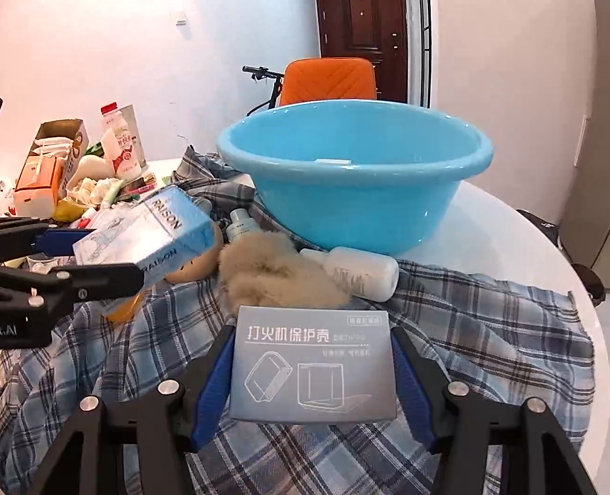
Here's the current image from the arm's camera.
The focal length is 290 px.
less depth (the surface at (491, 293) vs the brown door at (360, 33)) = surface at (491, 293)
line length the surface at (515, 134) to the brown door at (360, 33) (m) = 2.99
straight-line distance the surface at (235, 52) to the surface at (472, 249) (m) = 1.96
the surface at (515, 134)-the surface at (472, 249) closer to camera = surface at (472, 249)
